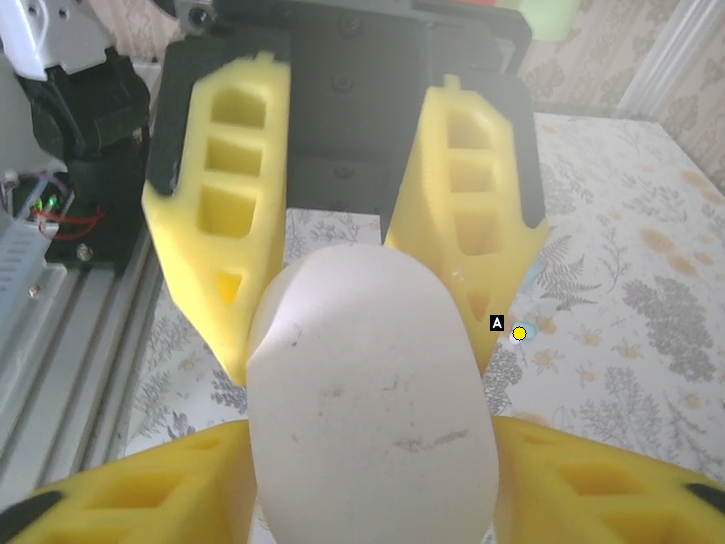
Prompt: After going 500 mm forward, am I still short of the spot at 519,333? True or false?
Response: false

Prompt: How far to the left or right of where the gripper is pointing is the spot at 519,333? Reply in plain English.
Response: 141 mm to the right.

